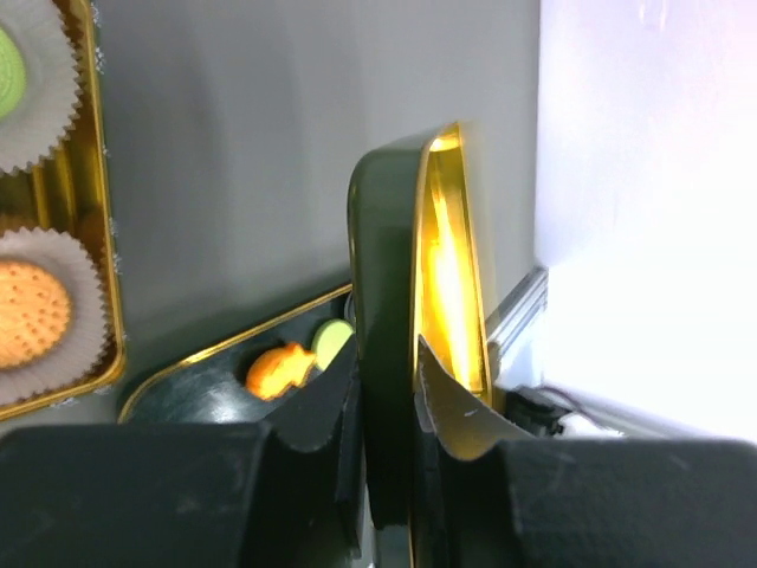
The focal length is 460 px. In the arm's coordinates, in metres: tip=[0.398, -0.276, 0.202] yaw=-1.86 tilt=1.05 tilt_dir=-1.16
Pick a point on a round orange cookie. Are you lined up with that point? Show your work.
Round orange cookie: at (36, 302)
Where the gripper would land if it went straight down: (133, 267)
Error right in the image ≈ -0.052 m
Error up in the image ≈ -0.004 m
Image right, in the arm's axes = (cos(yaw), sin(yaw)) = (cos(-1.86), sin(-1.86)) = (-0.285, -0.958)
Image up, in the arm's axes = (-sin(yaw), cos(yaw)) = (0.958, -0.285)
Move = error right · image right + error up · image up = -0.052 · (-0.285, -0.958) + (-0.004) · (0.958, -0.285) = (0.011, 0.051) m
Goal = tip + move = (0.398, -0.276) + (0.011, 0.051) = (0.409, -0.225) m
Distance to move = √(0.011² + 0.051²) = 0.052 m
Lined up (within 0.02 m)? 0.052 ≥ 0.02, so no
